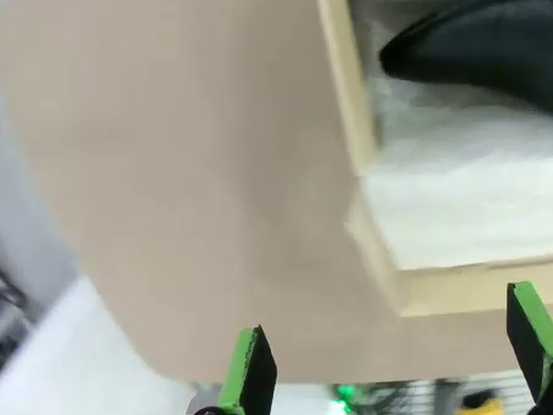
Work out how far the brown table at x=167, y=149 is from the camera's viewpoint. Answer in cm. Approximately 45.2 centimeters.
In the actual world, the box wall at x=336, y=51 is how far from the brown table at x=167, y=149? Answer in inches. ~10.2 inches
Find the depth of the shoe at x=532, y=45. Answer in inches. Estimated at 8.9 inches.
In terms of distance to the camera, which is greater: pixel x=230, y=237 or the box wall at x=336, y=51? My answer is pixel x=230, y=237.
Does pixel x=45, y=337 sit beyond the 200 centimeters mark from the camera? no
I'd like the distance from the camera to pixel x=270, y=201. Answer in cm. Maybe 45.3 centimeters.
